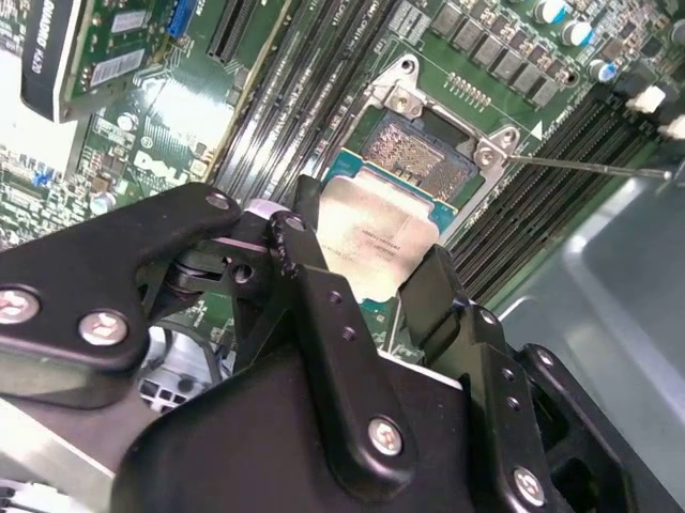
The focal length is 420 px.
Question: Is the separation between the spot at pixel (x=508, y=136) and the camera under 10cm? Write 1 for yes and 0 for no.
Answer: 0

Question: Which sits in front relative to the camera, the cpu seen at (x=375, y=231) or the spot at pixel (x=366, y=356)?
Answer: the spot at pixel (x=366, y=356)

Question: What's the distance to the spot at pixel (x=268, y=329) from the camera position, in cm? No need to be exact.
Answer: about 9cm

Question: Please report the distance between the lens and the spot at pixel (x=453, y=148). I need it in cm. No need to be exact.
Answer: about 19cm

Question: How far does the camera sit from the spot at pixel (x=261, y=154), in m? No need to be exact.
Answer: about 0.20m

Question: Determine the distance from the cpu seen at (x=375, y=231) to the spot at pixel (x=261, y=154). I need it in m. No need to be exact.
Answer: about 0.08m

